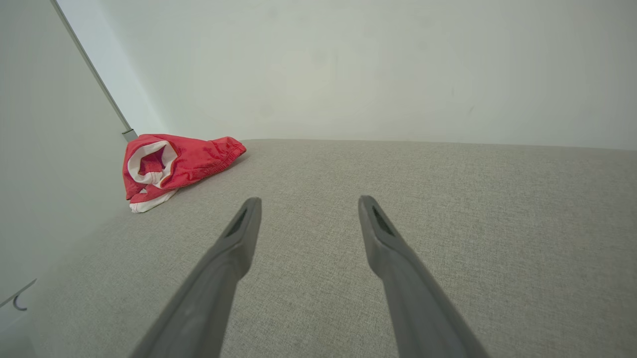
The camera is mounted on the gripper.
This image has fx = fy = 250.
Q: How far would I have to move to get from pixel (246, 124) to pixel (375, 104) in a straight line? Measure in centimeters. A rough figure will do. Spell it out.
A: Forty-four centimetres.
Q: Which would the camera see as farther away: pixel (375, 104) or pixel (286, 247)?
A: Pixel (375, 104).
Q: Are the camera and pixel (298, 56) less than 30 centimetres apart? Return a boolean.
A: False
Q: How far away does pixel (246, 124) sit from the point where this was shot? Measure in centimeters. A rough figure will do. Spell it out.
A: Eighty centimetres.
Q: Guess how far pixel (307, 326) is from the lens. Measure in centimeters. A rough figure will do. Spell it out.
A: Eighteen centimetres.
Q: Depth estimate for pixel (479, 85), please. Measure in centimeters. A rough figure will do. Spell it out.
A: Forty-four centimetres.
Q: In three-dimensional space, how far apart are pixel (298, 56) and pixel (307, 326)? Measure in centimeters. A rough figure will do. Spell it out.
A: Fifty-nine centimetres.
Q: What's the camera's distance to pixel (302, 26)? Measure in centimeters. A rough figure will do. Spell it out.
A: Fifty-four centimetres.
